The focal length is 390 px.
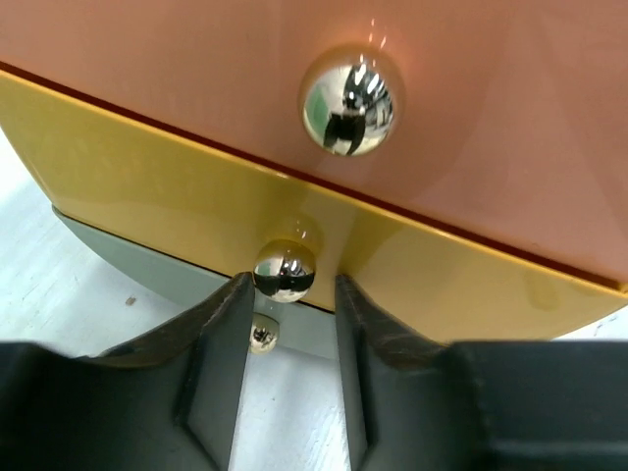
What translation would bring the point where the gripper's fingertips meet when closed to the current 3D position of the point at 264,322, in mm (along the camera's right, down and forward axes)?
(-17, 27, 52)

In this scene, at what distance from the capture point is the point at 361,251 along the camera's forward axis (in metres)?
0.132

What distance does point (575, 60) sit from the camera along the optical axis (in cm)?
7.5

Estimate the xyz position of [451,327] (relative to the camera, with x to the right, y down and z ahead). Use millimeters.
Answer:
(60, 36, 158)

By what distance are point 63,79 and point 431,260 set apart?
12.3 cm

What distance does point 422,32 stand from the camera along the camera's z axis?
0.076 meters

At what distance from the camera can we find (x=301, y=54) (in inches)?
3.35

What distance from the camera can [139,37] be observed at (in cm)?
9.2

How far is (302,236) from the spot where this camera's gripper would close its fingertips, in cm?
2.4

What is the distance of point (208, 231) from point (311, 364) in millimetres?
147

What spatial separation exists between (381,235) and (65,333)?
0.715ft

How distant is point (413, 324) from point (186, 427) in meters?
0.115

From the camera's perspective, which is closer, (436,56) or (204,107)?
(436,56)

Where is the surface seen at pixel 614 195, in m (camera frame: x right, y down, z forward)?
(0.077, -0.011, 0.095)

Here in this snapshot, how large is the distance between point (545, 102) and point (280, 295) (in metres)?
0.094

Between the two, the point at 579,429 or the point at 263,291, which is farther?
the point at 263,291

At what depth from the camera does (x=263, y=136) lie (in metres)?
0.105

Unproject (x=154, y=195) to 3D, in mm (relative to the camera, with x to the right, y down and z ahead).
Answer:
(-55, -16, 138)

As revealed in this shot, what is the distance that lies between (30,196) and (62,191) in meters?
0.155

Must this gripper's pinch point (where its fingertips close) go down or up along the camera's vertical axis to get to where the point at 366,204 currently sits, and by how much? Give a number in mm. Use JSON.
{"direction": "up", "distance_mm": 27}

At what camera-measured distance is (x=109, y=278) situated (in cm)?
26.0

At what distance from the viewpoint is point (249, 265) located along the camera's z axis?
16.1 centimetres

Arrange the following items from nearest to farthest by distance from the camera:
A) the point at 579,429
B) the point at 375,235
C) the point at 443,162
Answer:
the point at 579,429, the point at 443,162, the point at 375,235

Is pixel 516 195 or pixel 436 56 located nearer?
pixel 436 56

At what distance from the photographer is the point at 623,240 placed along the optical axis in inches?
4.12

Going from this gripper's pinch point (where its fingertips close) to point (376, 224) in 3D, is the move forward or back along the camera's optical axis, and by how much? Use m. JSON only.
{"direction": "back", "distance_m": 0.031}

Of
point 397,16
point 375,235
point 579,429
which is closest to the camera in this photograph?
point 579,429
